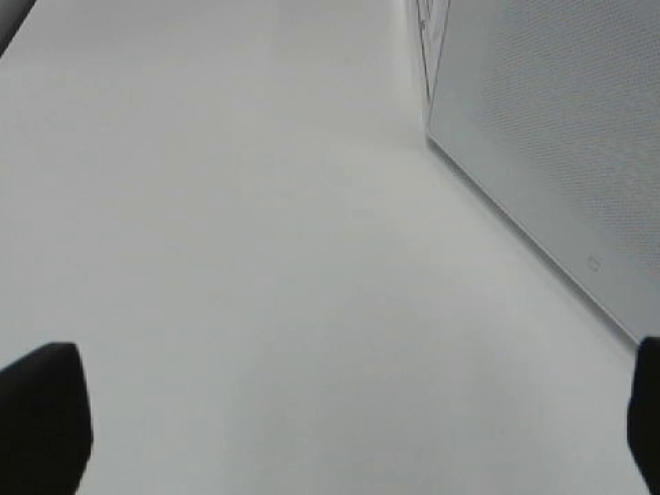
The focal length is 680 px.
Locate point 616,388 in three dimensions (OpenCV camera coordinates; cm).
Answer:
(16.2, 8.0, 38.4)

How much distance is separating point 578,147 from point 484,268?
101 mm

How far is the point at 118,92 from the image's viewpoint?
55.5 centimetres

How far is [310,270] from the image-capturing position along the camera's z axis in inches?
17.22

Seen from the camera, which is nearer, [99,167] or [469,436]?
[469,436]

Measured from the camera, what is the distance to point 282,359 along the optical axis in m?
0.395

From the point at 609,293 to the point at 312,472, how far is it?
20.4 cm

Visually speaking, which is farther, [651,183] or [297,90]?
[297,90]

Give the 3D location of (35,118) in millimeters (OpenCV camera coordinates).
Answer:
(-227, -100, 534)

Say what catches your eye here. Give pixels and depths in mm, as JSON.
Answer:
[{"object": "microwave door", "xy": [638, 145], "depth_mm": 336}]

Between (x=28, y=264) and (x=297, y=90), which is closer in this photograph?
(x=28, y=264)

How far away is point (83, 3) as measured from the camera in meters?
0.644

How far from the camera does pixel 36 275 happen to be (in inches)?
17.09

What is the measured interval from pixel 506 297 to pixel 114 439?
239 millimetres

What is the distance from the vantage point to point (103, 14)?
24.86 inches

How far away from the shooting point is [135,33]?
61.1 centimetres

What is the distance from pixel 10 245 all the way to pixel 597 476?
376 mm

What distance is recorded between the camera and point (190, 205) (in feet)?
1.557
